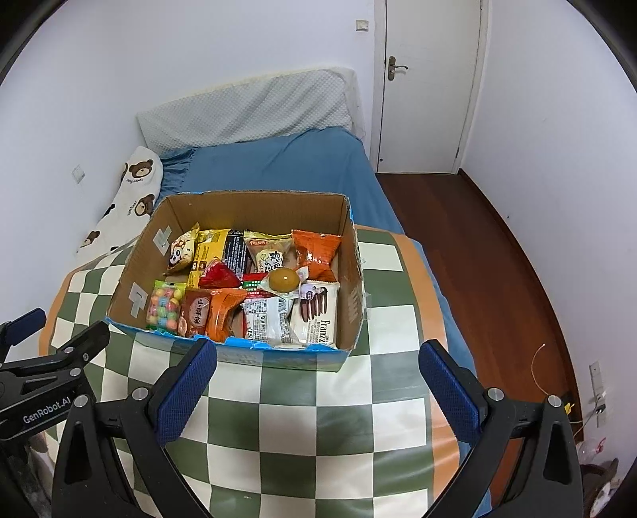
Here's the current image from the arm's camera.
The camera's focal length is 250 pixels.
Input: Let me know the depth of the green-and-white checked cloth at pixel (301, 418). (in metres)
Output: 0.304 metres
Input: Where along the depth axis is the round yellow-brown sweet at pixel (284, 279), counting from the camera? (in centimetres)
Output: 36.6 centimetres
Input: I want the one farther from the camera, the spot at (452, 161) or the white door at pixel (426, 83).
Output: the spot at (452, 161)
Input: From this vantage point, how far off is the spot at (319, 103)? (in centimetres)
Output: 128.7 centimetres
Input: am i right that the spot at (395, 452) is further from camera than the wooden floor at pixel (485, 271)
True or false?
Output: false
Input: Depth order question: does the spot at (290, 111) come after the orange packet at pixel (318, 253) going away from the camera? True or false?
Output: true
